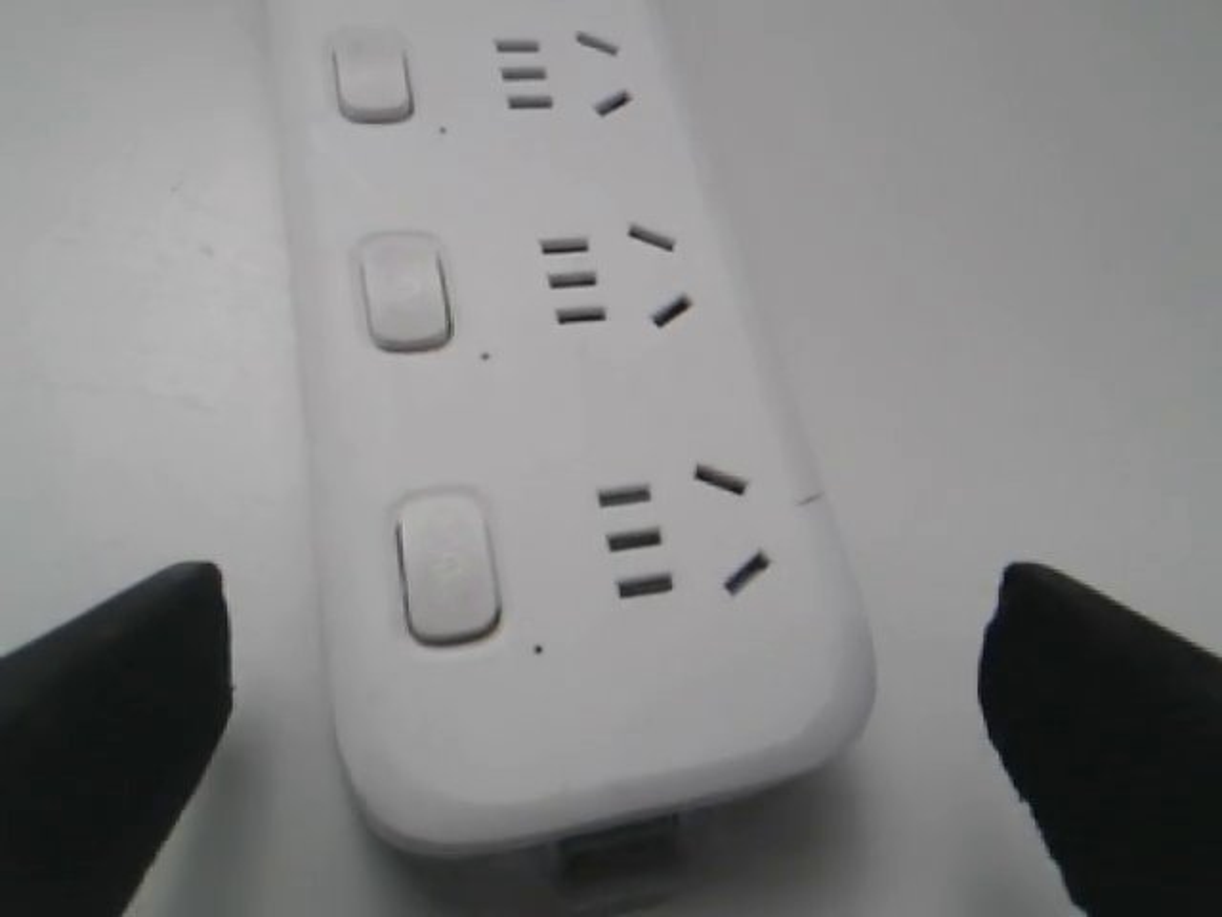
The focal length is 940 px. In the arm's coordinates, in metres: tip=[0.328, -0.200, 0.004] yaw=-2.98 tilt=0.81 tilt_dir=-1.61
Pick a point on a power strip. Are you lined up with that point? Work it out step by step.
Power strip: at (596, 625)
Going straight down, the gripper lands at: (620, 666)
Error right in the image ~ -0.004 m
Error up in the image ~ 0.004 m
Image right, in the arm's axes = (cos(yaw), sin(yaw)) = (cos(-2.98), sin(-2.98)) = (-0.987, -0.161)
Image up, in the arm's axes = (-sin(yaw), cos(yaw)) = (0.161, -0.987)
Move = error right * image right + error up * image up = -0.004 * (-0.987, -0.161) + 0.004 * (0.161, -0.987) = (0.005, -0.003) m
Goal = tip + move = (0.328, -0.200) + (0.005, -0.003) = (0.333, -0.203) m
Length of the move = sqrt(0.005**2 + (-0.003)**2) = 0.006 m
Lined up (within 0.02 m)? 0.006 < 0.02, so yes
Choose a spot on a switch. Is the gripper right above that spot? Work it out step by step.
Switch: at (451, 597)
Going straight down, the gripper lands at: (620, 666)
Error right in the image ~ -0.022 m
Error up in the image ~ 0.007 m
Image right, in the arm's axes = (cos(yaw), sin(yaw)) = (cos(-2.98), sin(-2.98)) = (-0.987, -0.161)
Image up, in the arm's axes = (-sin(yaw), cos(yaw)) = (0.161, -0.987)
Move = error right * image right + error up * image up = -0.022 * (-0.987, -0.161) + 0.007 * (0.161, -0.987) = (0.023, -0.003) m
Goal = tip + move = (0.328, -0.200) + (0.023, -0.003) = (0.351, -0.203) m
Length of the move = sqrt(0.023**2 + (-0.003)**2) = 0.023 m
Lined up (within 0.02 m)? 0.023 >= 0.02, so no
